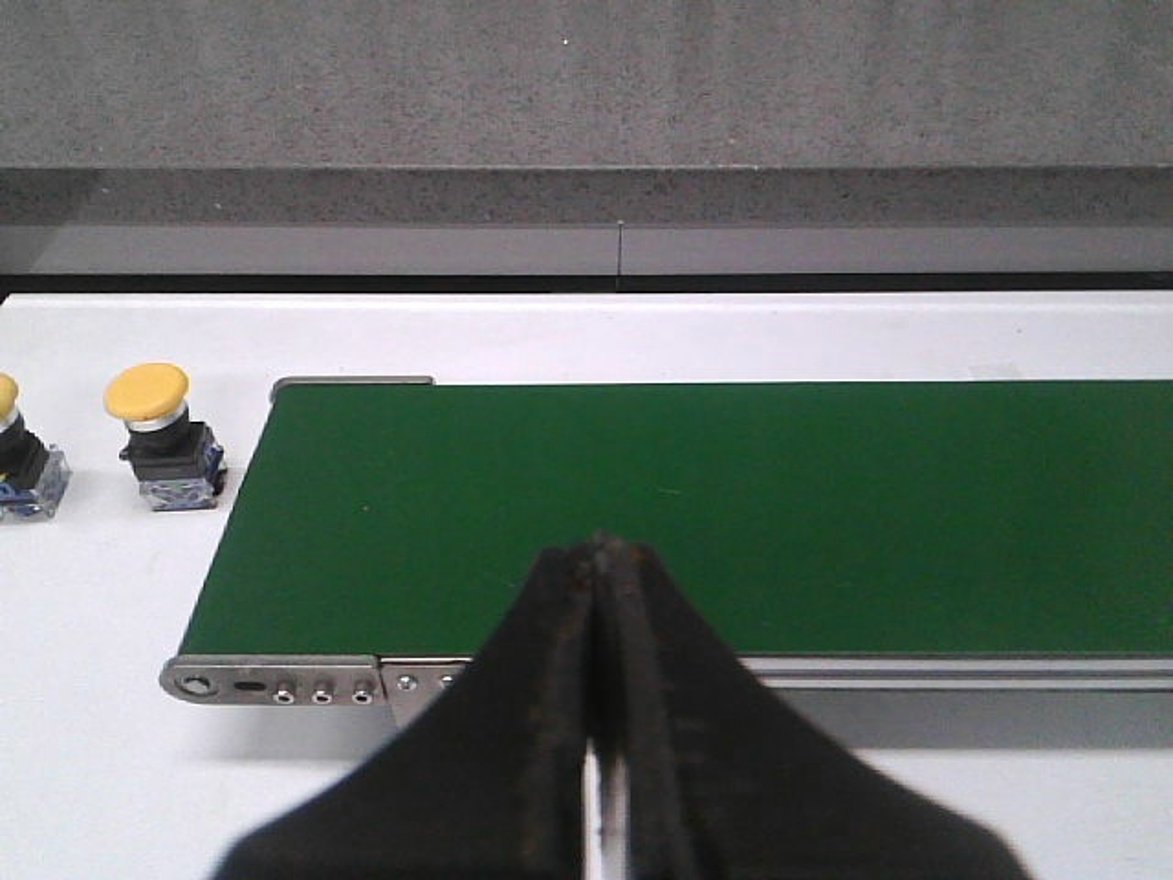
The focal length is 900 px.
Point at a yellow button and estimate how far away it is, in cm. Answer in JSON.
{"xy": [149, 393], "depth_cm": 43.0}
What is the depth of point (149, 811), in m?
0.361
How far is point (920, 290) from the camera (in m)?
0.612
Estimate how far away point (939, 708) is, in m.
0.389
